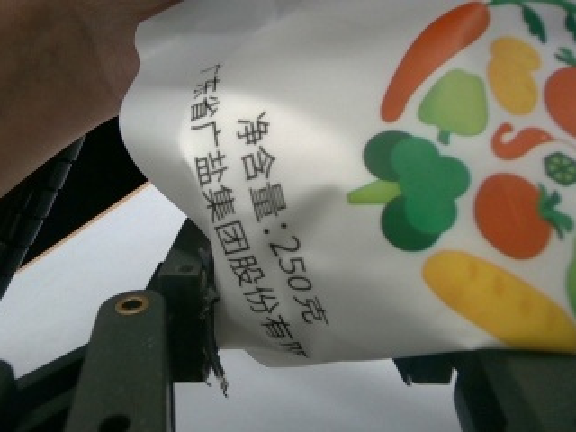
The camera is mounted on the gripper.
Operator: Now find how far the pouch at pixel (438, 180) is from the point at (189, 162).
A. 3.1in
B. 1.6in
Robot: B. 1.6in
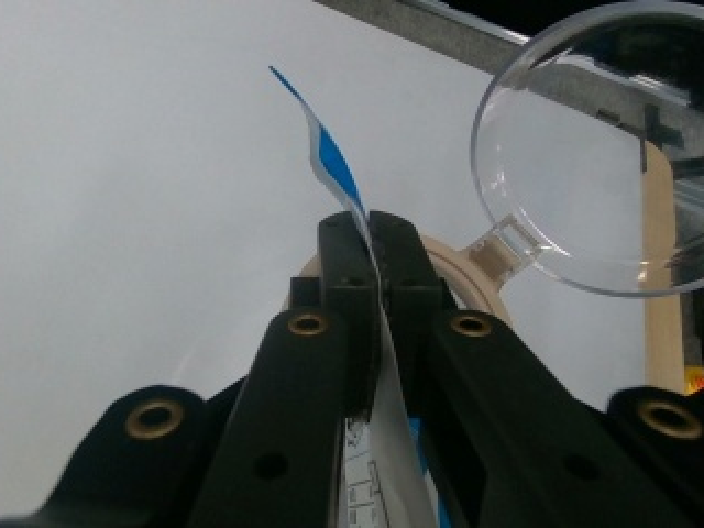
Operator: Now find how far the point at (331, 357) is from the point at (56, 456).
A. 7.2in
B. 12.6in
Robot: A. 7.2in
